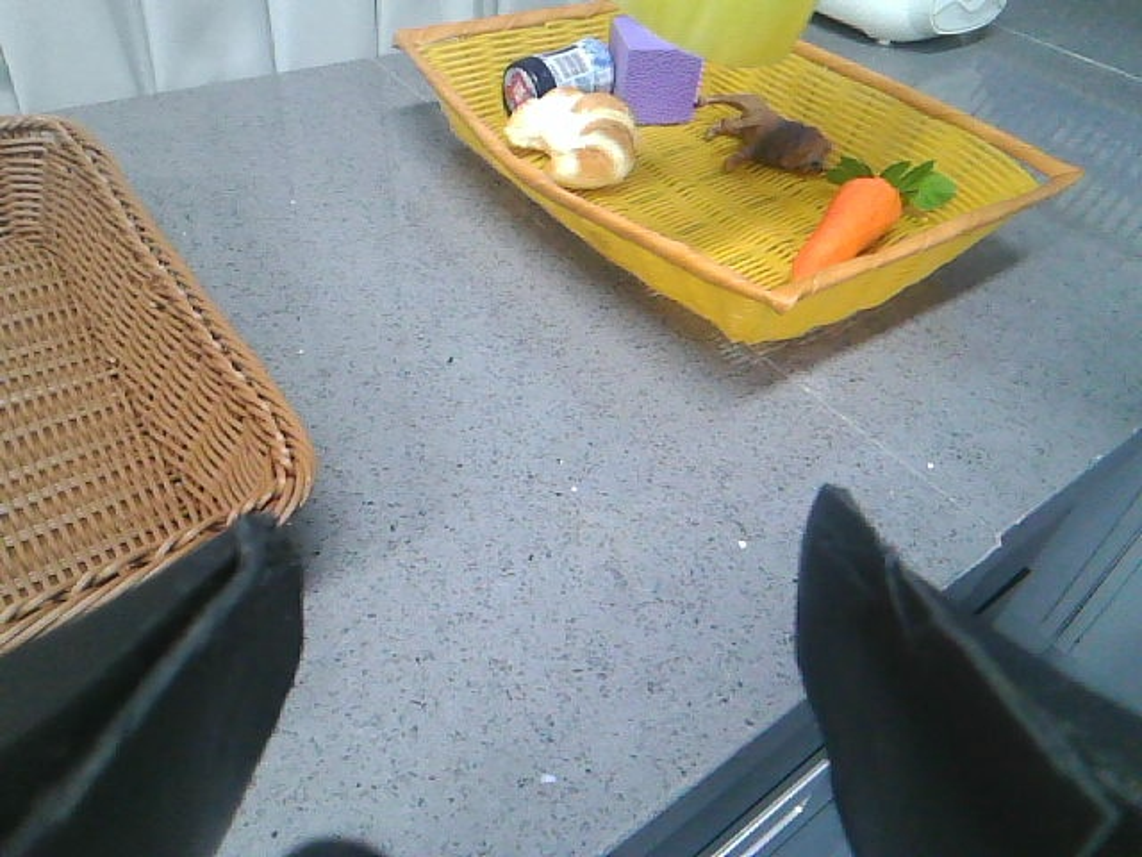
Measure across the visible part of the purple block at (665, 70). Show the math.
Real size ≈ 6.5 cm
Endpoints: (616, 70), (702, 70)
Size in the image = 702 - 616 = 86 px
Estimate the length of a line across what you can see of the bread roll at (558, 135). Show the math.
Real size ≈ 9.5 cm
Endpoints: (505, 128), (636, 147)
Size in the image = sqrt((636 - 505)^2 + (147 - 128)^2) = 132 px
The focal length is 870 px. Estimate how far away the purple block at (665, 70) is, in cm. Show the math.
Distance = focal length * real size / size in the image = 870 * 6.5 / 86 = 65.8 cm
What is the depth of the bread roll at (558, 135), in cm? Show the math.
Distance = focal length * real size / size in the image = 870 * 9.5 / 132 = 62.6 cm
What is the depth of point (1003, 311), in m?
0.551
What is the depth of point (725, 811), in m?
0.328
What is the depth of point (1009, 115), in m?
0.788
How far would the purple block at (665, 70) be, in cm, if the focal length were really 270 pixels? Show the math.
Distance = focal length * real size / size in the image = 270 * 6.5 / 86 = 20.4 cm
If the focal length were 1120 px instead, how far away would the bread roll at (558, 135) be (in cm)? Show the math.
Distance = focal length * real size / size in the image = 1120 * 9.5 / 132 = 80.6 cm
